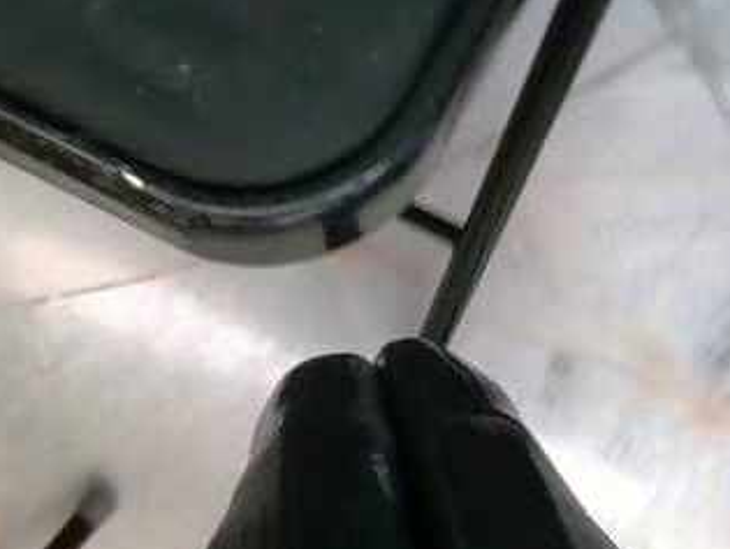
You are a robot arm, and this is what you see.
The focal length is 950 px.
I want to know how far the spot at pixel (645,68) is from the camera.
Approximately 0.756 m.

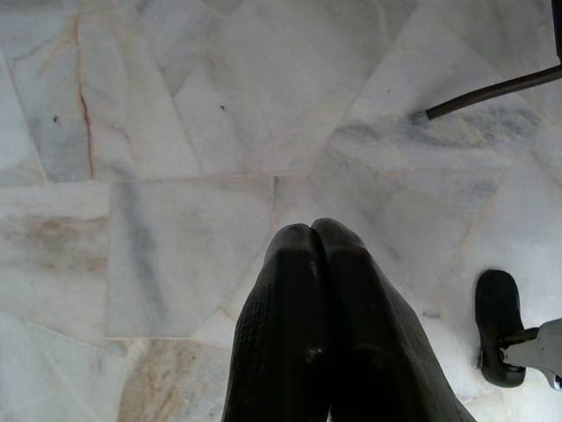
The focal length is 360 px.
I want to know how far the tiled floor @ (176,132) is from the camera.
Approximately 0.762 m.

